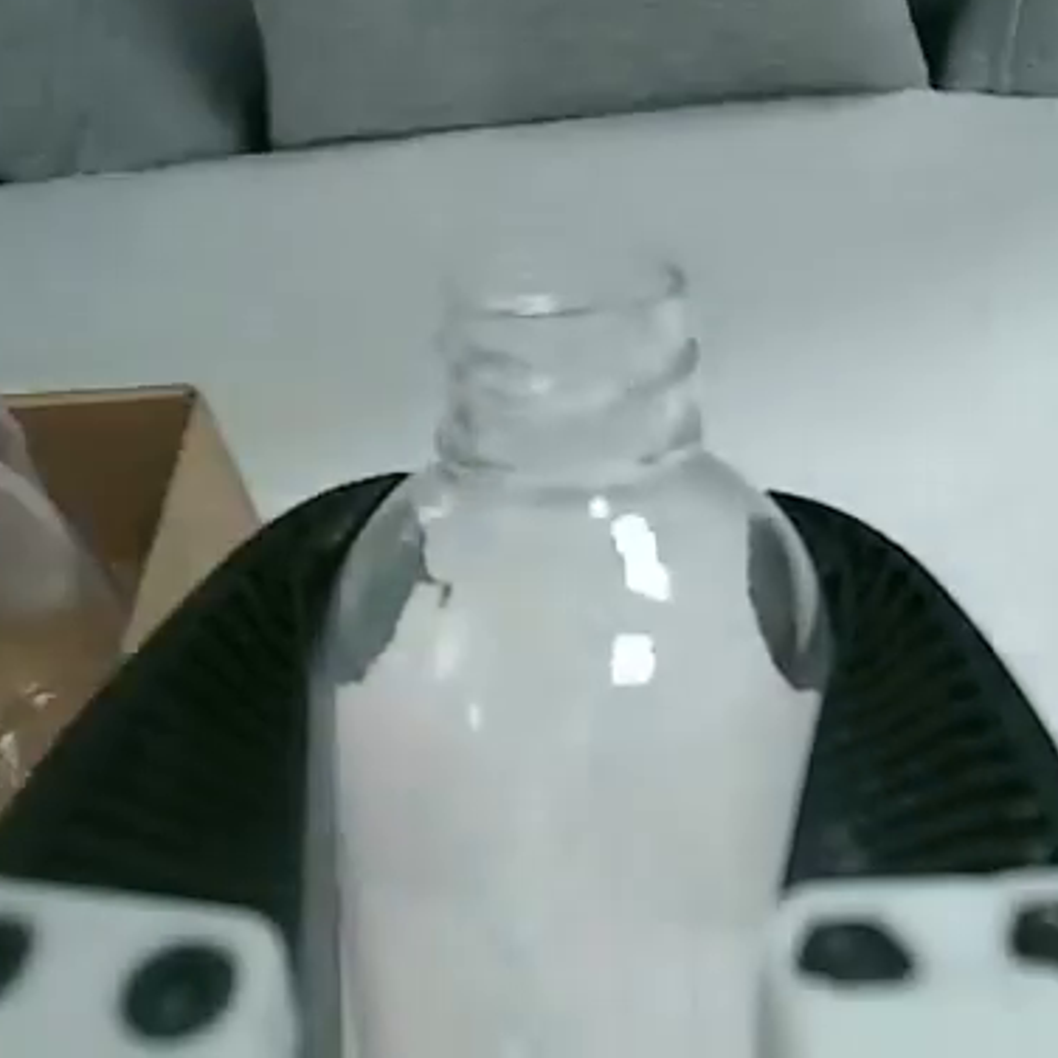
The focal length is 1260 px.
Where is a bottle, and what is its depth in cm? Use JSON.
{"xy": [640, 792], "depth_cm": 10.4}
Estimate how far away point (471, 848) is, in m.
0.104
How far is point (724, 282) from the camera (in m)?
0.370
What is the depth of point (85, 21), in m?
0.365
